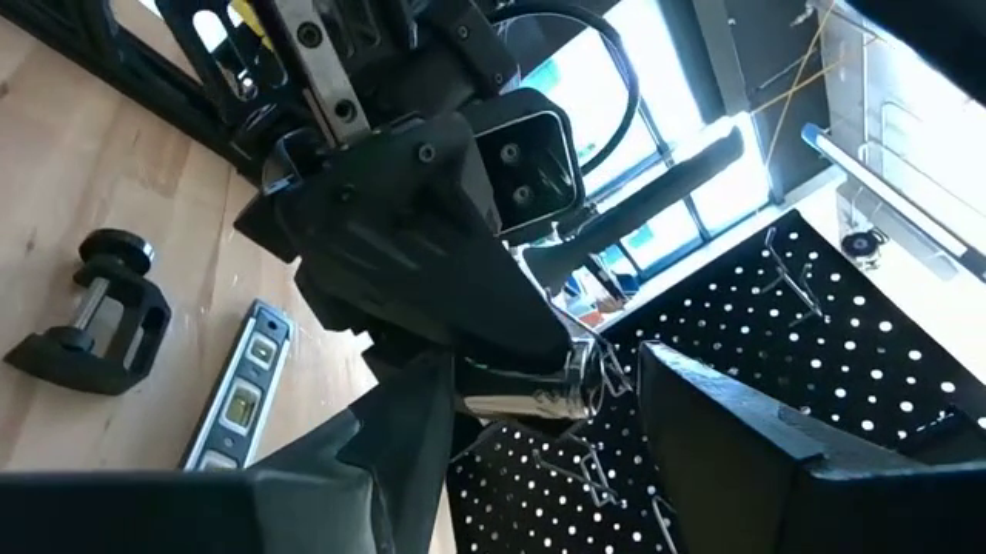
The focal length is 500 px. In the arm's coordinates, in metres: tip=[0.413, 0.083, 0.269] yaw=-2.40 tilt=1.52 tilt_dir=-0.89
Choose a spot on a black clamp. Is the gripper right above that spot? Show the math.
Black clamp: pixel (94, 314)
Where the gripper would land: (550, 362)
Offset right in the image ≈ -0.096 m
Offset up in the image ≈ 0.178 m
Image right, in the arm's axes = (cos(yaw), sin(yaw)) = (cos(-2.40), sin(-2.40)) = (-0.737, -0.675)
Image up, in the arm's axes = (-sin(yaw), cos(yaw)) = (0.675, -0.737)
Move = offset right × image right + offset up × image up = -0.096 × (-0.737, -0.675) + 0.178 × (0.675, -0.737) = (0.191, -0.066) m
New position = tip + move = (0.413, 0.083) + (0.191, -0.066) = (0.604, 0.017) m
Distance to move = √(0.191² + (-0.066)²) = 0.202 m
Lined up (within 0.02 m)? 0.202 ≥ 0.02, so no
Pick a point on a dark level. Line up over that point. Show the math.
Dark level: pixel (239, 391)
Where the gripper would land: (550, 362)
Offset right in the image ≈ 0.004 m
Offset up in the image ≈ 0.204 m (measured in the arm's xy plane; from this camera angle, the point appears below the landing spot)
Image right, in the arm's axes = (cos(yaw), sin(yaw)) = (cos(-2.40), sin(-2.40)) = (-0.737, -0.675)
Image up, in the arm's axes = (-sin(yaw), cos(yaw)) = (0.675, -0.737)
Move = offset right × image right + offset up × image up = 0.004 × (-0.737, -0.675) + 0.204 × (0.675, -0.737) = (0.135, -0.153) m
New position = tip + move = (0.413, 0.083) + (0.135, -0.153) = (0.548, -0.070) m
Distance to move = √(0.135² + (-0.153)²) = 0.204 m
Lined up to begin with (within 0.02 m)? 0.204 ≥ 0.02, so no
